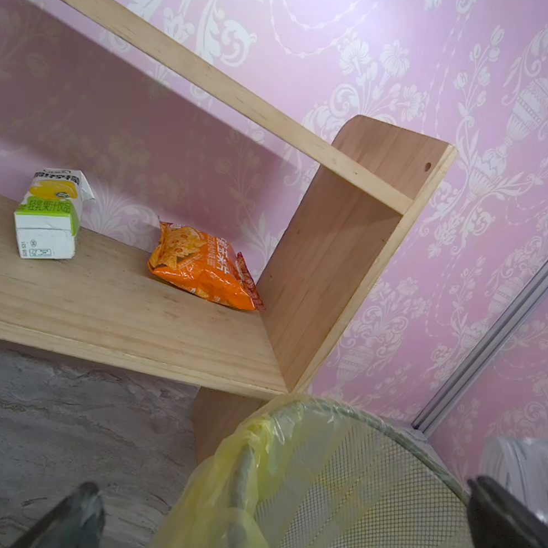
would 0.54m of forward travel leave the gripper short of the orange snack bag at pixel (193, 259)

Nope

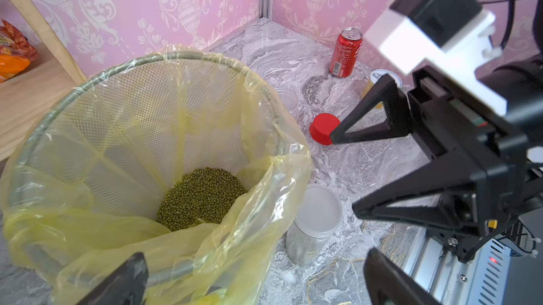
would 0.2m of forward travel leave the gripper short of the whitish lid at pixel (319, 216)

Nope

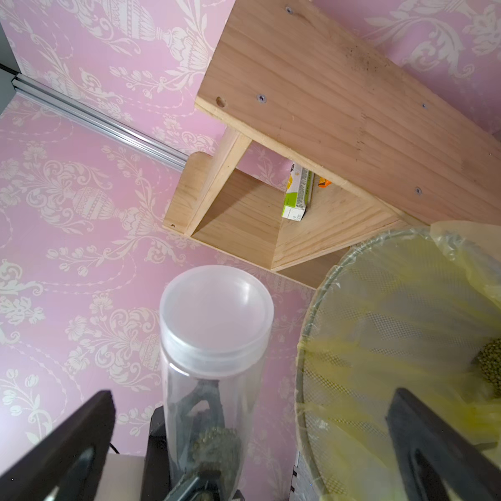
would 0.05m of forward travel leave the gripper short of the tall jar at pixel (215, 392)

Nope

